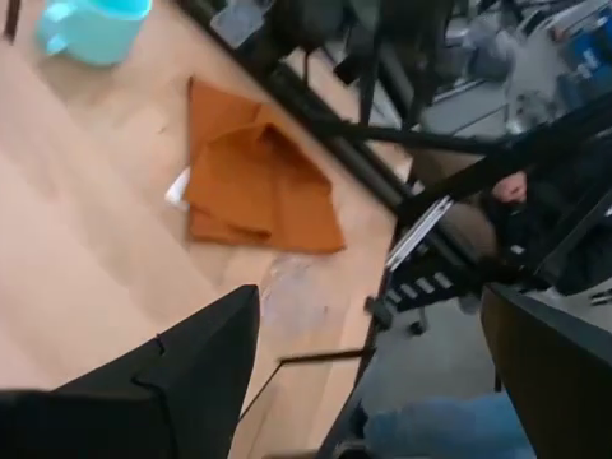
- Range to the surface at (403, 384)? In meters, please.
- 1.732 m
- Tell me: the surface at (160, 38) or the surface at (298, 105), which is nearer the camera?
- the surface at (160, 38)
- Looking at this photo, what's the depth of the surface at (5, 353)? In meters, please.
- 0.307 m
